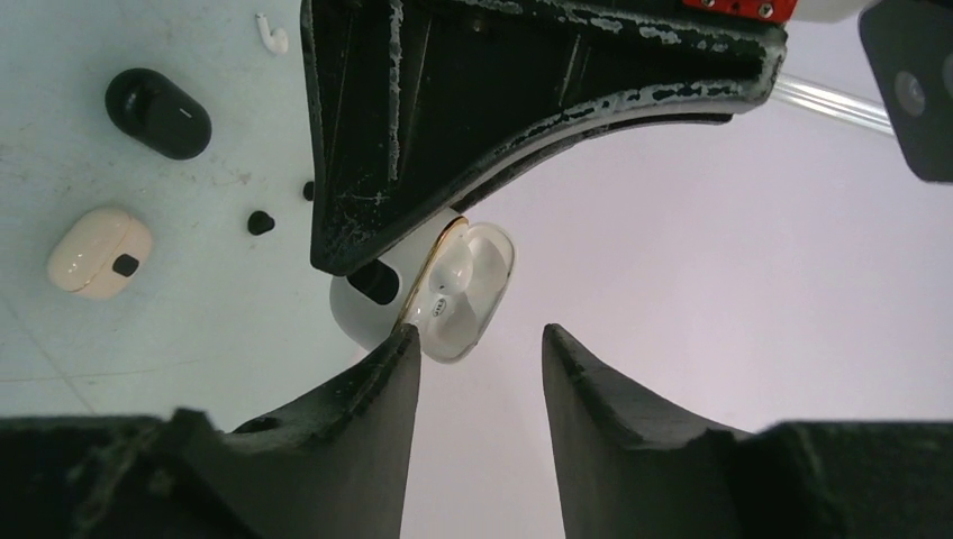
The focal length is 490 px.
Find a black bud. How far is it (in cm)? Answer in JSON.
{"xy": [261, 222], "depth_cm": 41.8}
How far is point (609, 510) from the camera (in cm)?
7.1
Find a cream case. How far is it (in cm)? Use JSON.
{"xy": [99, 252], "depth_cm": 26.9}
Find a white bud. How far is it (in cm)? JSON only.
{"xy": [268, 34], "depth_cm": 35.3}
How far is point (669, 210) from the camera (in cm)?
79.9
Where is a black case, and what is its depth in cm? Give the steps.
Pixel: (157, 112)
Endpoints: (141, 141), (177, 87)
Size in the image = sqrt((177 - 141)**2 + (141 - 87)**2) = 65 px
Actual size ~ 3.8 cm
Distance = focal length * actual size / size in the image = 490 * 3.8 / 65 = 28.6 cm
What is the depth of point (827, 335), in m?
0.733
